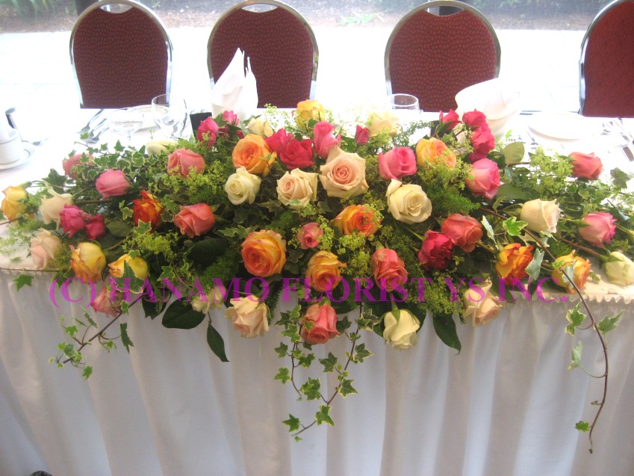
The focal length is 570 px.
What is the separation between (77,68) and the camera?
2.15 m

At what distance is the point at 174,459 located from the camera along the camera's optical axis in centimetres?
126

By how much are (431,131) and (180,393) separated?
2.50 feet

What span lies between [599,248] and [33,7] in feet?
12.2

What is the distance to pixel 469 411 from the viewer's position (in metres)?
1.10

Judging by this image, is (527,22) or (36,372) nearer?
(36,372)

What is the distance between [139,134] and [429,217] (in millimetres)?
903

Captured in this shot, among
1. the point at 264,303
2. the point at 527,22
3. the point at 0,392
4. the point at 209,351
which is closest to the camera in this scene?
the point at 264,303

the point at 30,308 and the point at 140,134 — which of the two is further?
the point at 140,134

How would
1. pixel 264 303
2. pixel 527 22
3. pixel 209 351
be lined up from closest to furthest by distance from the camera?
pixel 264 303
pixel 209 351
pixel 527 22

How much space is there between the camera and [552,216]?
919mm

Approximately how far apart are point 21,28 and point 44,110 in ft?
2.51

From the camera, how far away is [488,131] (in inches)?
40.8

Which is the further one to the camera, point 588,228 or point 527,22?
point 527,22

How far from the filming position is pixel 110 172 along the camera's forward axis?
3.41 ft

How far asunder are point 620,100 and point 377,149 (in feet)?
4.73

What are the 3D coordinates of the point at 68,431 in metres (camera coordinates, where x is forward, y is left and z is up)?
(1.30, 0.57, -0.44)

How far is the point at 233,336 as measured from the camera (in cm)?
105

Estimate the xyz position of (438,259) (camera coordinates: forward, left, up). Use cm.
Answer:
(89, -19, -3)

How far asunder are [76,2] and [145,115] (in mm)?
1780

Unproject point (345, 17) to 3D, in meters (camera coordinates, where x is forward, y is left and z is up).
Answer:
(3.49, -0.17, 1.35)

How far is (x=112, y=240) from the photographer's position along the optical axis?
40.1 inches

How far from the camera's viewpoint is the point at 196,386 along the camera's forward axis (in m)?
1.18
